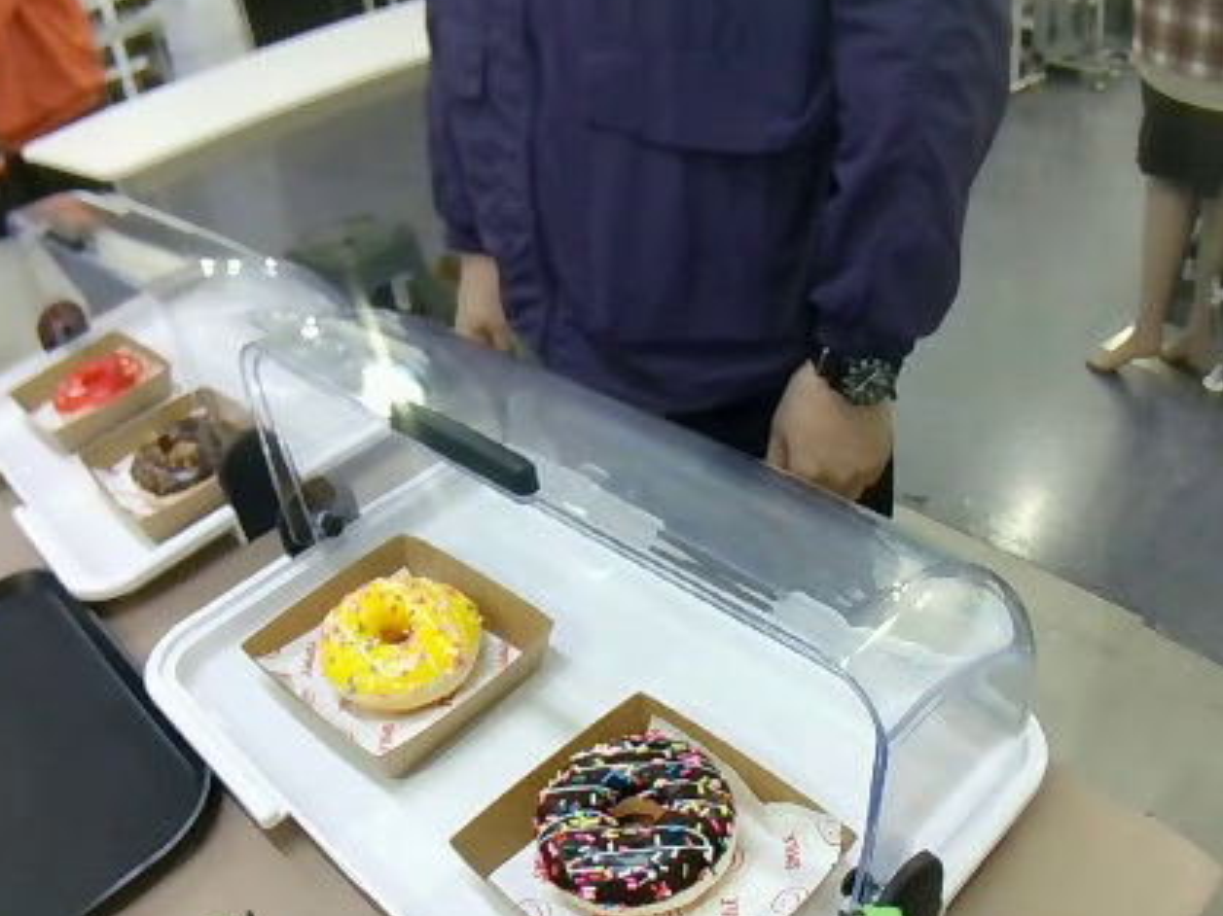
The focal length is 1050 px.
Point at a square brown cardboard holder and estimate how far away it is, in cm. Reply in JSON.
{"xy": [506, 611], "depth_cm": 60.6}
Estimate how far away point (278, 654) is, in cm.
62.5
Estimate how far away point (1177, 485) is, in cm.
204.2
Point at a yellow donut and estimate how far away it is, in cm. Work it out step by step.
Position in the image: (401, 640)
Edge pixels: (319, 643), (480, 643)
Apparent size = 480 - 319 = 161 px
Real size ≈ 9.5 cm
Depth = focal length * real size / apparent size = 1050 * 9.5 / 161 = 62.0 cm
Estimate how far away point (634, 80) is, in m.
0.678
